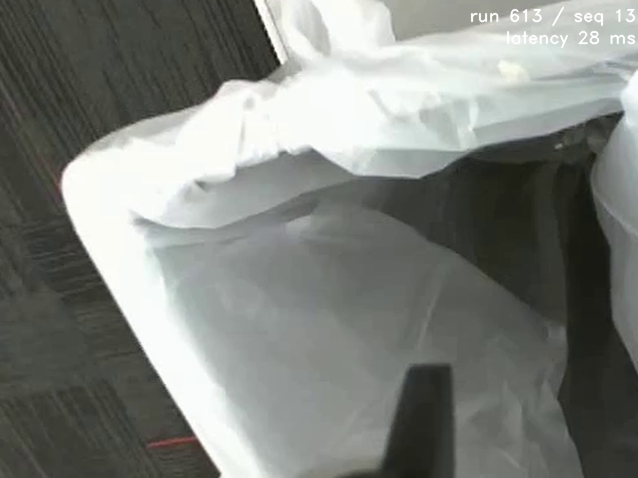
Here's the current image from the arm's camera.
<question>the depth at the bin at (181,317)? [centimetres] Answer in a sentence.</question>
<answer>It's 46.4 cm away.</answer>
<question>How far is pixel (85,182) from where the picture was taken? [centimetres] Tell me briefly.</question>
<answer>Approximately 43.9 cm.</answer>
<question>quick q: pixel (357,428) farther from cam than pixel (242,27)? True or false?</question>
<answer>false</answer>
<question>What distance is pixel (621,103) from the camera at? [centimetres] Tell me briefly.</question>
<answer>35.9 cm.</answer>
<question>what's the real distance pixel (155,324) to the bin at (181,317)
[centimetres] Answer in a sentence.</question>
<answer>My estimate is 1.2 cm.</answer>
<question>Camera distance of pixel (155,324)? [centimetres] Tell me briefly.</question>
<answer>Looks like 46.5 cm.</answer>
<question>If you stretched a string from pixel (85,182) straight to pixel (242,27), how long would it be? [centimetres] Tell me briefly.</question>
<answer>Estimated: 85.8 cm.</answer>
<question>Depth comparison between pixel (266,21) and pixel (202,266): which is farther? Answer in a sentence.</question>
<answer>My answer is pixel (266,21).</answer>
